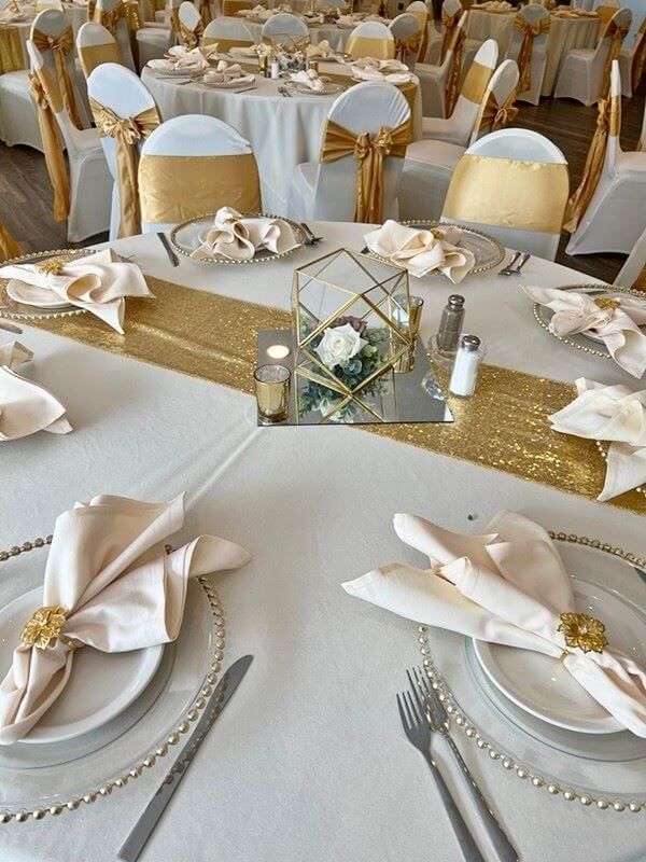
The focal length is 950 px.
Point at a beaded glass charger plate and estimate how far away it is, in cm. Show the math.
Location: (202, 224)
Edges: (170, 238), (305, 241)
Apparent span = √((305 - 170)² + (241 - 238)²) = 135 px
Real span ≈ 28.7 cm
Depth = focal length · real span / apparent span = 950 · 28.7 / 135 = 202.0 cm
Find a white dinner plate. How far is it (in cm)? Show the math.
Location: (34, 295)
Edges: (6, 287), (69, 306)
Apparent span = √((69 - 6)² + (306 - 287)²) = 66 px
Real span ≈ 12.2 cm
Depth = focal length · real span / apparent span = 950 · 12.2 / 66 = 175.6 cm
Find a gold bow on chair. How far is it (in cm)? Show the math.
Location: (52, 139)
Edges: (41, 68), (64, 220)
Apparent span = √((64 - 41)² + (220 - 68)²) = 154 px
Real span ≈ 58.8 cm
Depth = focal length · real span / apparent span = 950 · 58.8 / 154 = 362.7 cm
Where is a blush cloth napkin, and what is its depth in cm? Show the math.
Location: (422, 249)
Edges: (364, 236), (474, 262)
Apparent span = √((474 - 364)² + (262 - 236)²) = 113 px
Real span ≈ 23.1 cm
Depth = focal length · real span / apparent span = 950 · 23.1 / 113 = 194.2 cm
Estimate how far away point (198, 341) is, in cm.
173.3
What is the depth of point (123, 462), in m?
1.459
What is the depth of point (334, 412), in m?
1.591
